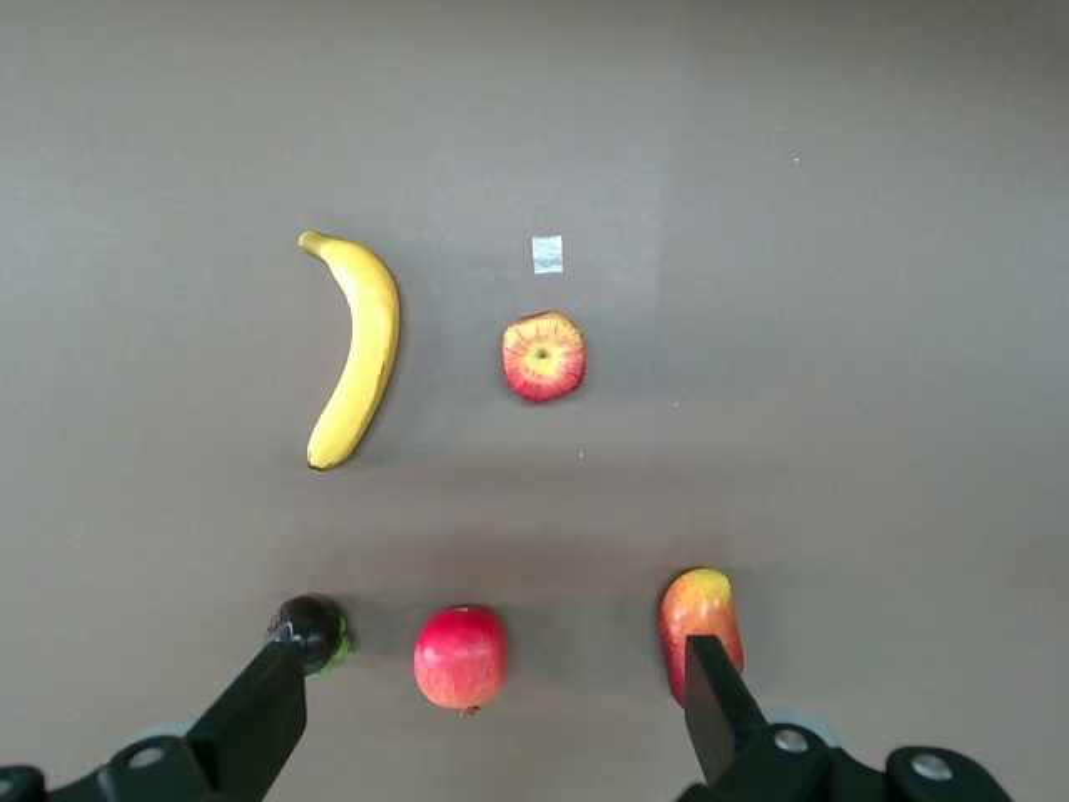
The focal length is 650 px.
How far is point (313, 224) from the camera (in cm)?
52.5
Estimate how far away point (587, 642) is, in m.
0.565
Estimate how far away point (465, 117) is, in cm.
51.6
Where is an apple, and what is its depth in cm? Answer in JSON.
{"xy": [543, 356], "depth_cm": 47.9}
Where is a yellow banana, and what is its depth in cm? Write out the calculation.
Pixel: (354, 348)
Edge pixels: (347, 241), (357, 446)
Size in the image = √((357 - 347)² + (446 - 241)²) = 205 px
Physical size ≈ 16.4 cm
Depth = focal length · physical size / size in the image = 650 · 16.4 / 205 = 52.0 cm
